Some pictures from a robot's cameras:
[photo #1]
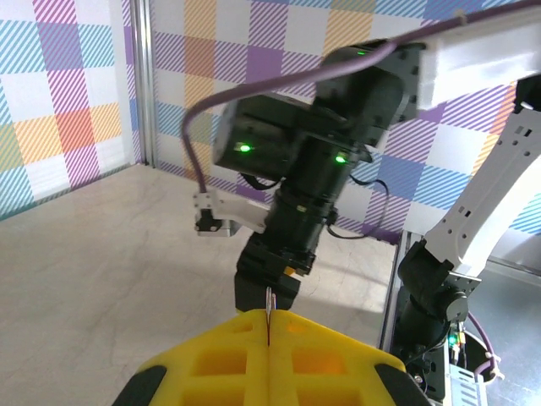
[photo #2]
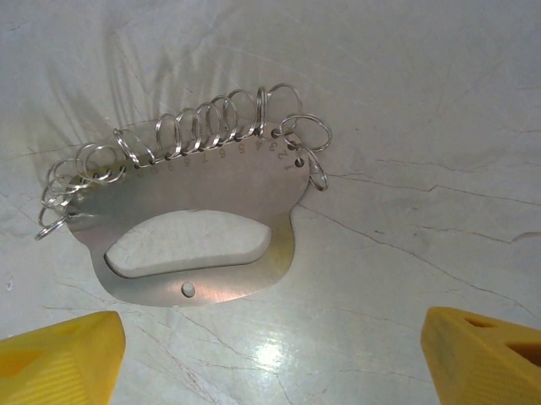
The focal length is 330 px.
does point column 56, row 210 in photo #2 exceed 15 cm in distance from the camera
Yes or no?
yes
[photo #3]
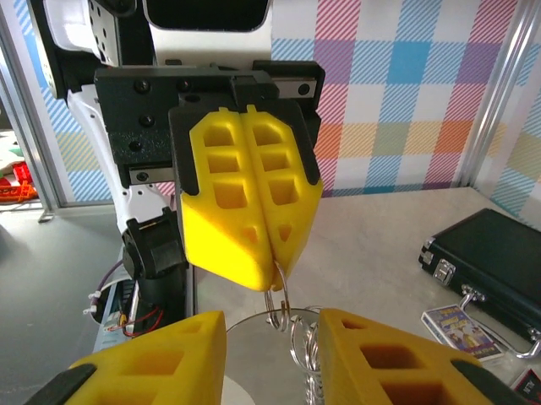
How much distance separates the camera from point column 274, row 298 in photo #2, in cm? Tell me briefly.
Maybe 15.9 cm.
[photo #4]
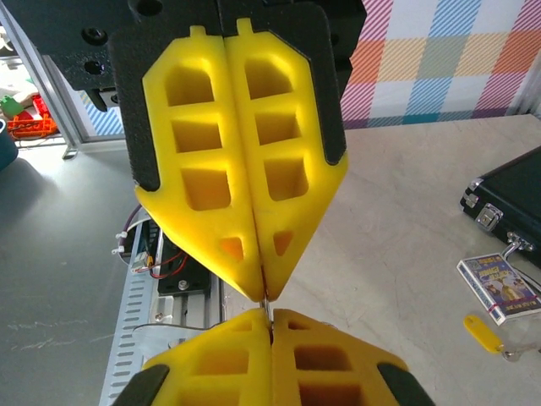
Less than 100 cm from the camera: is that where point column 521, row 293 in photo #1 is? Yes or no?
yes
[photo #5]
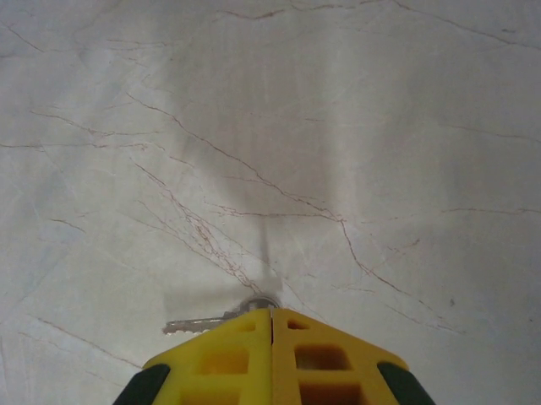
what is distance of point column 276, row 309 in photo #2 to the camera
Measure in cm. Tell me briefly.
It's about 15.9 cm away.
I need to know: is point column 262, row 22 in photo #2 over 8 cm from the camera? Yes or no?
yes
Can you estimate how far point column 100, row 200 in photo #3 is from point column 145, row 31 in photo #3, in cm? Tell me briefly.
Approximately 60.2 cm.
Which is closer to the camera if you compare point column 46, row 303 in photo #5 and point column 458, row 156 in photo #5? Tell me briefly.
Point column 458, row 156 in photo #5.
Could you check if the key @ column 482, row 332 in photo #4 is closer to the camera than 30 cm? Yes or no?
no
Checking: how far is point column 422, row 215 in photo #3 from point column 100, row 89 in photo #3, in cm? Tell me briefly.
approx 73.6 cm
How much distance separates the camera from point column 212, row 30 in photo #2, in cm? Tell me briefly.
About 16.3 cm from the camera.
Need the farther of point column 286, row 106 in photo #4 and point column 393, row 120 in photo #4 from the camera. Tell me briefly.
Point column 393, row 120 in photo #4, it's more distant.
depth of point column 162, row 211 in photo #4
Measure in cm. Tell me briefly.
That's 7.5 cm.
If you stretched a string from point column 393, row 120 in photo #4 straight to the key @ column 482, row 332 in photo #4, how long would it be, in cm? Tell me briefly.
Roughly 52.9 cm.
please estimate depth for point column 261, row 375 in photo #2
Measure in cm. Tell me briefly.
About 16.4 cm.
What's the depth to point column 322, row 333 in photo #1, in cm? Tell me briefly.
About 7.7 cm from the camera.
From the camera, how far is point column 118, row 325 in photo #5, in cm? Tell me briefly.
It's 12.0 cm away.
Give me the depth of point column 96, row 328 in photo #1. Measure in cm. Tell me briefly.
I'd say 44.8 cm.
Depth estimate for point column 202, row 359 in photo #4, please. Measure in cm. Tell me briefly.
Maybe 6.9 cm.
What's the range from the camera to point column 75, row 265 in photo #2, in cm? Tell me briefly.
Roughly 20.1 cm from the viewpoint.
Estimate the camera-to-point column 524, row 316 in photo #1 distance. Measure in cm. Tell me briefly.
That's 55.9 cm.
